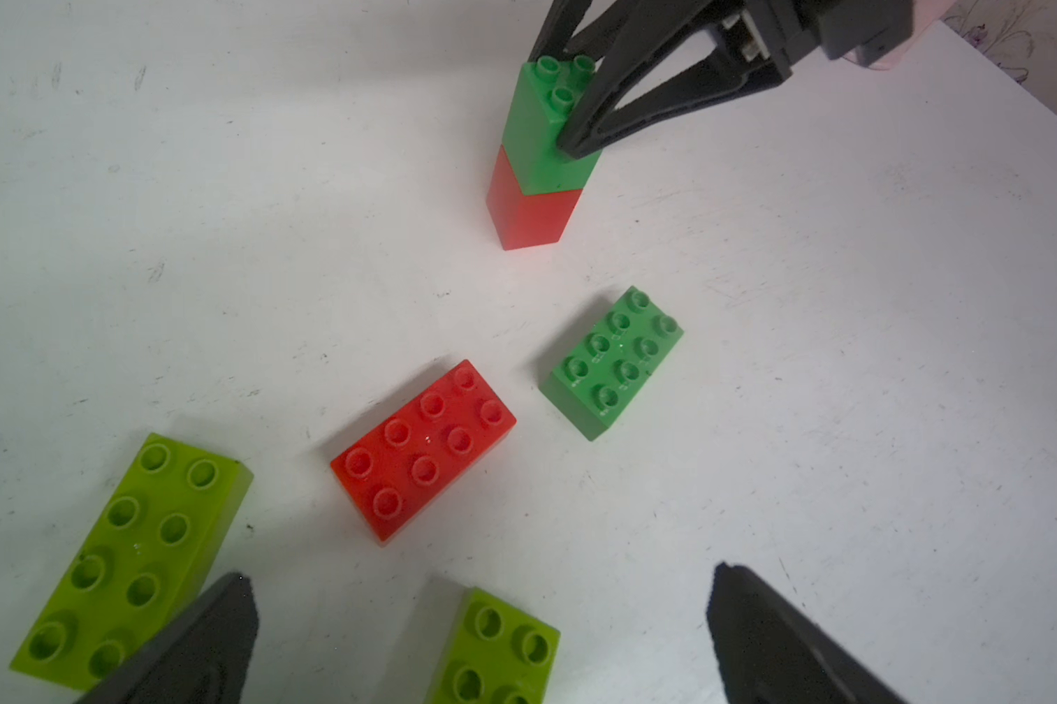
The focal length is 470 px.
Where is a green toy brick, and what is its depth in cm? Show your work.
Position in the image: (596, 381)
Opposite edges: (565, 416), (662, 311)
Apparent size = sqrt((662 - 565)^2 + (416 - 311)^2) = 143 px
True size ≈ 6.3 cm
Distance from the camera = focal length * true size / apparent size = 470 * 6.3 / 143 = 20.7 cm
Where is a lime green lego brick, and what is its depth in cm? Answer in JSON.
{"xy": [140, 568], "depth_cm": 13.8}
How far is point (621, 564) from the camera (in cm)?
18.4
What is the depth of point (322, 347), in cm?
20.0
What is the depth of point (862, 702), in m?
0.061
